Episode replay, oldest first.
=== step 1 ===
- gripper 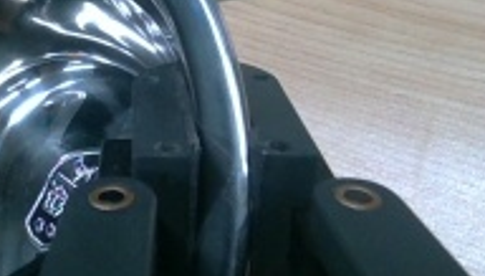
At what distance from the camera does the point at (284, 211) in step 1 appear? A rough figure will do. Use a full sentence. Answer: The camera sees the point at (284, 211) in step 1 at a depth of 8 cm.
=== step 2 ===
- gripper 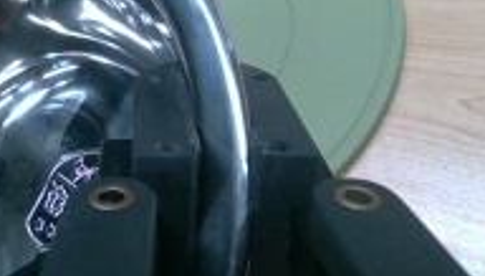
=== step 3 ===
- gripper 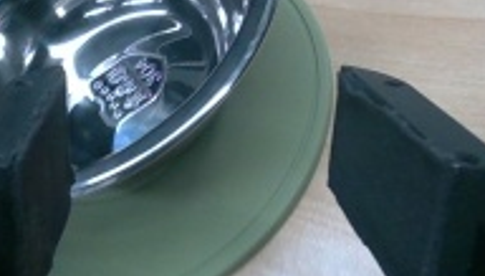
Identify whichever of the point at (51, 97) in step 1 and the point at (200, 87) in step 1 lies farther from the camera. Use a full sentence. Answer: Of the point at (51, 97) in step 1 and the point at (200, 87) in step 1, the one sitting further away is the point at (51, 97) in step 1.
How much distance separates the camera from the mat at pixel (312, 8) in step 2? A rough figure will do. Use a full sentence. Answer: Measured from the camera, the mat at pixel (312, 8) in step 2 is 21 cm away.
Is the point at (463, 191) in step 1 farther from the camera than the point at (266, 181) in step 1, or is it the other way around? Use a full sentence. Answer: In terms of distance to the camera, between the point at (463, 191) in step 1 and the point at (266, 181) in step 1 the larger belongs to the point at (463, 191) in step 1.
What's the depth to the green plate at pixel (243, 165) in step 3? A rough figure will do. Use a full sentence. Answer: From where the picture was taken, the green plate at pixel (243, 165) in step 3 is about 18 cm away.
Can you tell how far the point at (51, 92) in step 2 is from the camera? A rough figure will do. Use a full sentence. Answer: The point at (51, 92) in step 2 lies at roughly 14 cm from the camera.
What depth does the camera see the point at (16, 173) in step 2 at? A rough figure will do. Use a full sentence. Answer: The camera is separated from the point at (16, 173) in step 2 by 14 cm.
